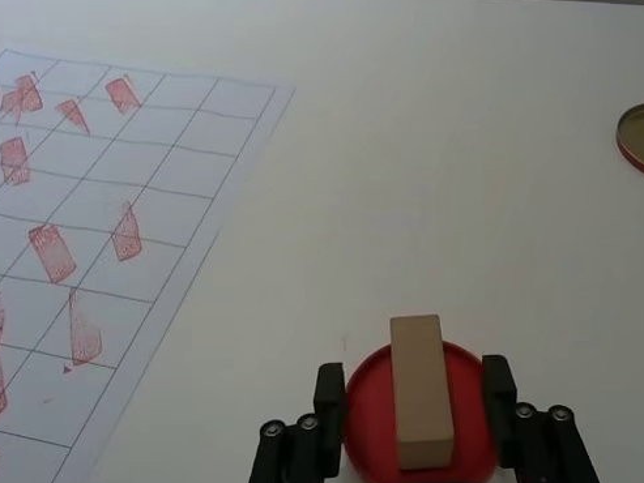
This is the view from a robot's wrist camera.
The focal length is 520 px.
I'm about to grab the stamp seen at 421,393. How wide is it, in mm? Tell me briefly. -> Measured across, the stamp seen at 421,393 comes to 19mm.
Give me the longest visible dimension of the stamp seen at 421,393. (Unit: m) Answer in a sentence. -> At full length, the stamp seen at 421,393 measures close to 0.050m.
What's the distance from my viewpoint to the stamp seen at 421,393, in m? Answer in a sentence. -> Seen from the camera, the stamp seen at 421,393 lies at a depth of 0.173m.
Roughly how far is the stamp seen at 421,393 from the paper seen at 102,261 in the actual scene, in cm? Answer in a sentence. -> The vector from the stamp seen at 421,393 to the paper seen at 102,261 has a length of 17.5cm.
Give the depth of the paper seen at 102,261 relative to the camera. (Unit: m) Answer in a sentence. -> The camera is separated from the paper seen at 102,261 by 0.249m.
